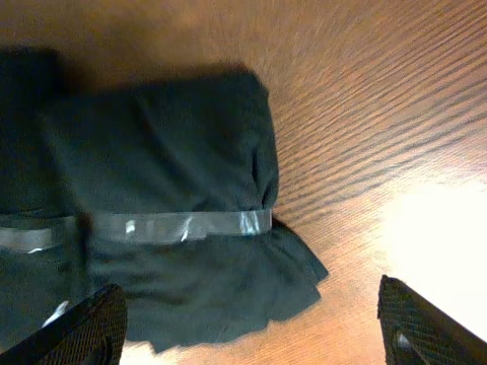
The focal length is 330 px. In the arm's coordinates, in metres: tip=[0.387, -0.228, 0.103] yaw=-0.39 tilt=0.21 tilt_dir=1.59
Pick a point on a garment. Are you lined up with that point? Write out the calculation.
Garment: at (162, 146)
Going straight down, the gripper lands at: (251, 212)
Gap right in the image: about -0.045 m
Gap up in the image: about 0.034 m
Image right, in the arm's axes = (cos(yaw), sin(yaw)) = (cos(-0.39), sin(-0.39)) = (0.925, -0.380)
Image up, in the arm's axes = (-sin(yaw), cos(yaw)) = (0.380, 0.925)
Move = gap right * image right + gap up * image up = -0.045 * (0.925, -0.380) + 0.034 * (0.380, 0.925) = (-0.029, 0.049) m
New position = tip + move = (0.387, -0.228) + (-0.029, 0.049) = (0.358, -0.179) m
Distance to move = sqrt((-0.029)^2 + 0.049^2) = 0.057 m
Lined up (within 0.02 m)? 0.057 >= 0.02, so no
